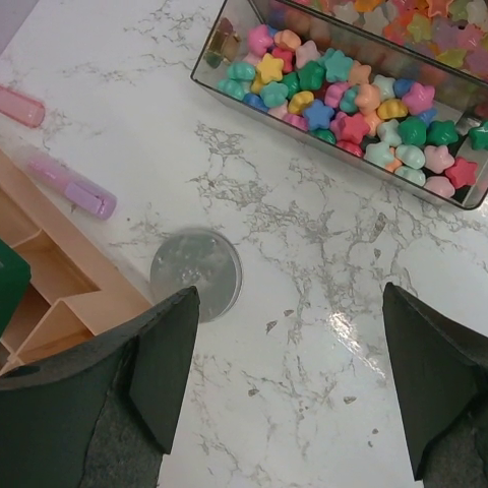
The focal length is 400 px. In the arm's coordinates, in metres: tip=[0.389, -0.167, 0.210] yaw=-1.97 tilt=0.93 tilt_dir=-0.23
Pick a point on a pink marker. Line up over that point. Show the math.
Pink marker: pixel (8, 102)
Going straight down, the gripper lands at: (344, 274)
Gap right in the picture ≈ -0.327 m
Gap up in the picture ≈ 0.171 m
Picture right, in the arm's axes = (cos(yaw), sin(yaw)) = (cos(-1.97), sin(-1.97)) = (-0.389, -0.921)
Picture up, in the arm's axes = (-sin(yaw), cos(yaw)) = (0.921, -0.389)
Move = gap right * picture right + gap up * picture up = -0.327 * (-0.389, -0.921) + 0.171 * (0.921, -0.389) = (0.285, 0.235) m
New position = tip + move = (0.389, -0.167) + (0.285, 0.235) = (0.674, 0.068) m
Length of the move = sqrt(0.285^2 + 0.235^2) = 0.369 m
Lined up already (within 0.02 m)? 0.369 >= 0.02, so no
